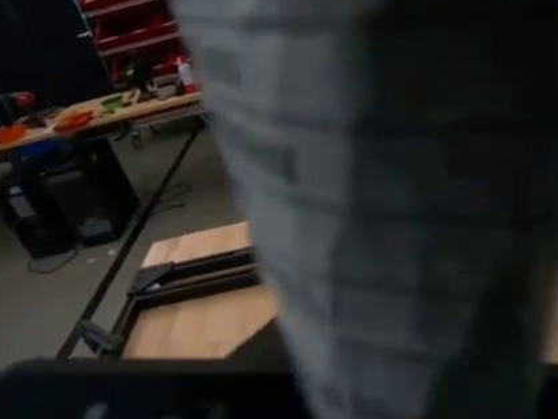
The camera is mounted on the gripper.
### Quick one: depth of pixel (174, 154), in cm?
Measured from the camera, pixel (174, 154) is 392.7 centimetres away.

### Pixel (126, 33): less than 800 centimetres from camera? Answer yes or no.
Yes

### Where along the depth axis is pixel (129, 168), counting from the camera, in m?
The camera is separated from pixel (129, 168) by 3.912 metres.

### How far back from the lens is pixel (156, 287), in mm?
The camera sees pixel (156, 287) at a depth of 639 millimetres.

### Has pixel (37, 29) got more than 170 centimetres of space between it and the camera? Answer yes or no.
Yes

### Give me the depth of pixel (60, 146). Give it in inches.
The depth of pixel (60, 146) is 115.2 inches.

